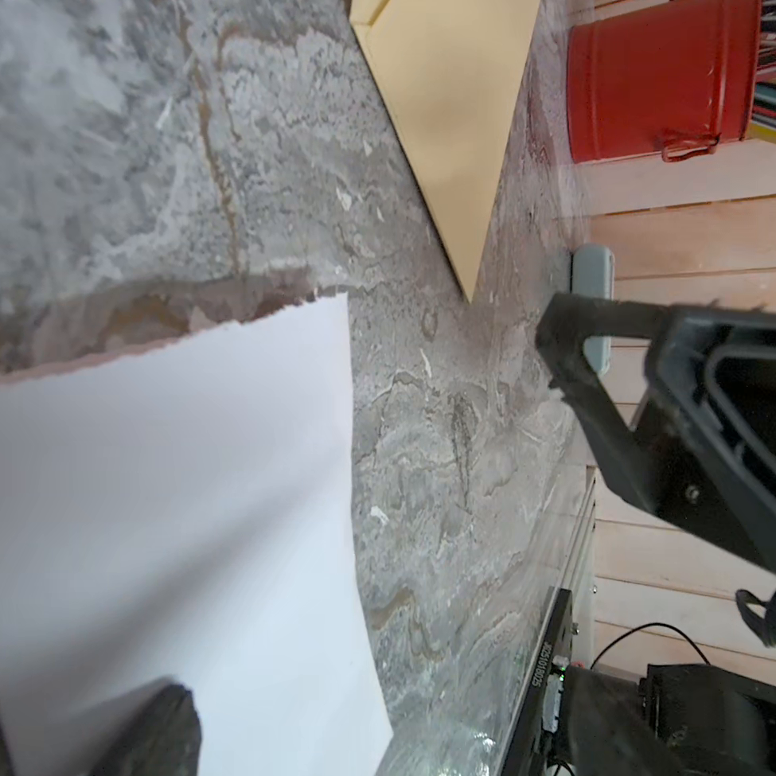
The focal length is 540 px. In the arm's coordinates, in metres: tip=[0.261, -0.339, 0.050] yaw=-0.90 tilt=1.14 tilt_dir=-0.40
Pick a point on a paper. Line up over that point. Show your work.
Paper: pixel (142, 485)
Spot straight below the gripper: (245, 658)
Offset right in the image ≈ -0.025 m
Offset up in the image ≈ 0.038 m
Image right, in the arm's axes = (cos(yaw), sin(yaw)) = (cos(-0.90), sin(-0.90)) = (0.622, -0.783)
Image up, in the arm's axes = (-sin(yaw), cos(yaw)) = (0.783, 0.622)
Move = offset right × image right + offset up × image up = -0.025 × (0.622, -0.783) + 0.038 × (0.783, 0.622) = (0.014, 0.043) m
Target = tip + move = (0.261, -0.339) + (0.014, 0.043) = (0.275, -0.296) m
Length of the move = √(0.014² + 0.043²) = 0.045 m
Lined up to begin with (within 0.02 m)? 0.045 ≥ 0.02, so no
